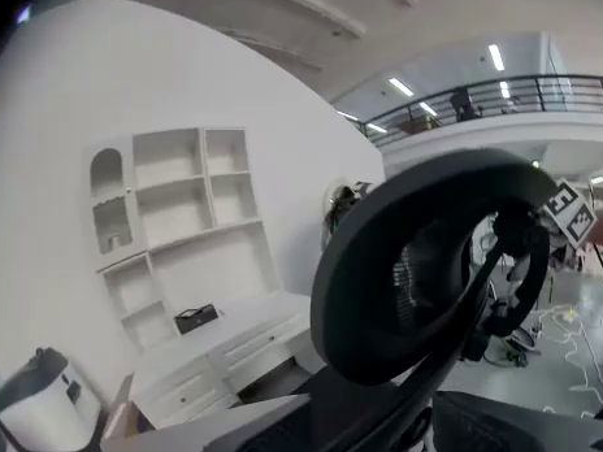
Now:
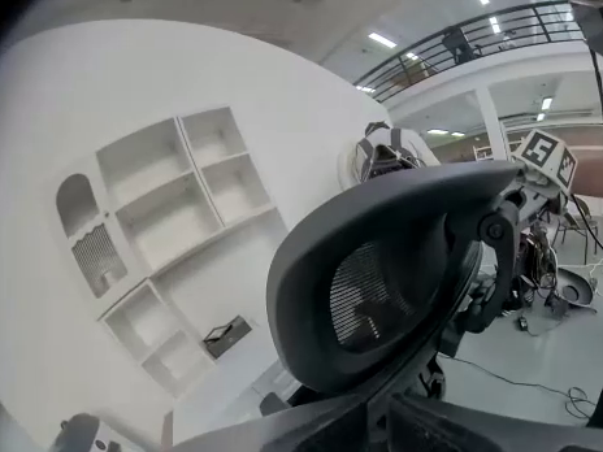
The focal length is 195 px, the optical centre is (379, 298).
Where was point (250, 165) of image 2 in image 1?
[248, 182]
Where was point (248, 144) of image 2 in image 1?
[251, 165]
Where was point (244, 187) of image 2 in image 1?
[240, 198]
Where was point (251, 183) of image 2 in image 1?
[246, 197]
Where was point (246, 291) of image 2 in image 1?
[220, 285]
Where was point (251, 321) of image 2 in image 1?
[219, 310]
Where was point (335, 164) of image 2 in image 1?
[322, 197]
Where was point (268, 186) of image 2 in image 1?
[259, 203]
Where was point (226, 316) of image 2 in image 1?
[199, 302]
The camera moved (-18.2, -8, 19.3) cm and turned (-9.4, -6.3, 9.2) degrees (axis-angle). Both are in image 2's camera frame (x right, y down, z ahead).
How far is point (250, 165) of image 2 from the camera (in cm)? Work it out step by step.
In image 1: (248, 182)
Lens distortion: too large to triangulate
Estimated depth ≈ 84.0 cm
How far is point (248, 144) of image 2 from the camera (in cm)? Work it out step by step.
In image 1: (251, 165)
Lens distortion: too large to triangulate
Estimated depth ≈ 78.4 cm
